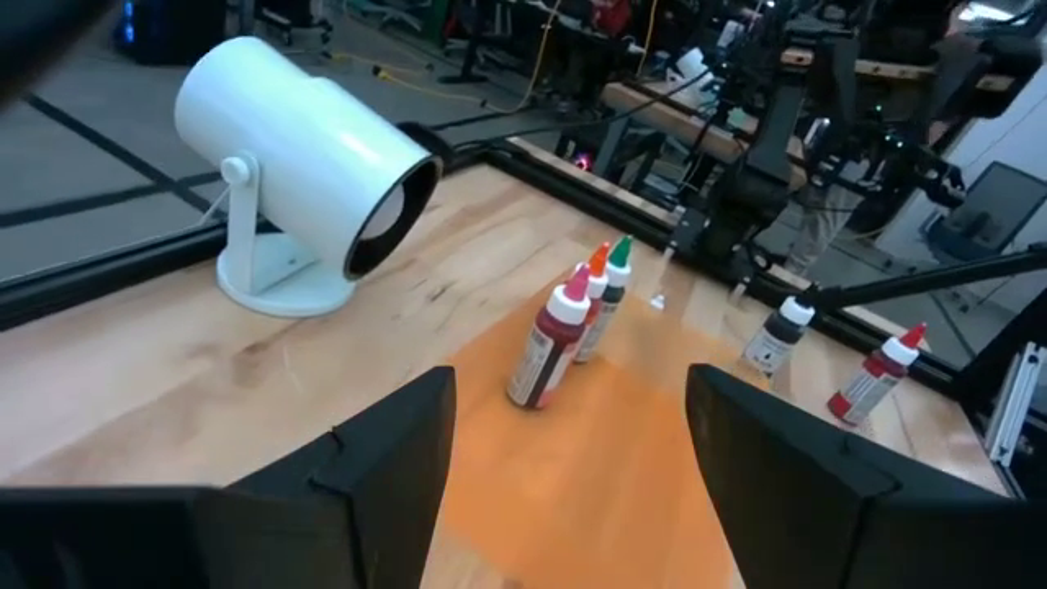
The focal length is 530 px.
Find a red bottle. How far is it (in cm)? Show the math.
Location: (558, 329)
Edges: (532, 327), (575, 346)
Apparent size = √((575 - 532)² + (346 - 327)²) = 47 px
Real size ≈ 3.4 cm
Depth = focal length × real size / apparent size = 530 × 3.4 / 47 = 38.3 cm
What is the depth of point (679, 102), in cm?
205.2
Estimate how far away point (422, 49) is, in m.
4.732
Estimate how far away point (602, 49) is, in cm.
357.4
